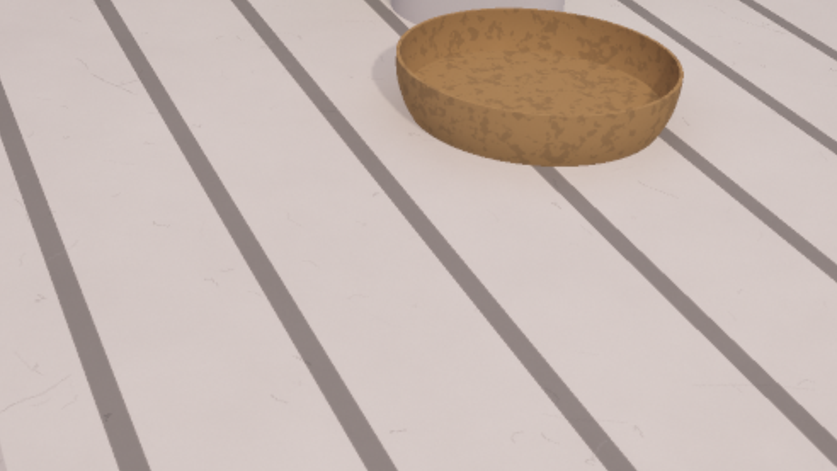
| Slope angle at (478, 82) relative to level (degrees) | 0 |
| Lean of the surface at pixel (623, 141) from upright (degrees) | 18 |
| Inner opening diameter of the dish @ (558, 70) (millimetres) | 95 |
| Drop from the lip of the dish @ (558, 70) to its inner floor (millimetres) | 15 |
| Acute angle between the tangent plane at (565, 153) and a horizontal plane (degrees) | 68 |
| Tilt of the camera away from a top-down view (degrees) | 62 |
